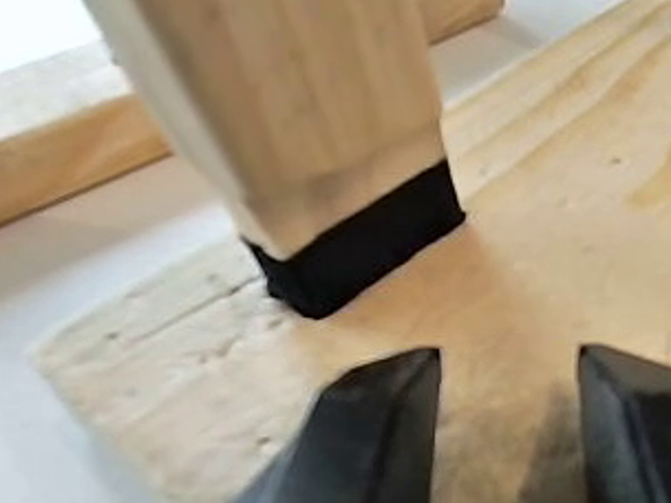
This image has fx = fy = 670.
Pixel (365,49) sits 11.4 centimetres from the camera.
The photo places pixel (603,285) at a depth of 11.9 centimetres.
From where the picture was taken, pixel (405,166) is about 12.9 centimetres away.
Measured from the camera, pixel (177,488) is 10.4 centimetres away.
The distance from the camera to pixel (102,164) comes out to 21.2 centimetres.
The Euclidean distance from pixel (177,488) to pixel (382,87) measures 7.2 centimetres.
Seen from the camera, pixel (570,228) lies at a depth of 13.3 centimetres.
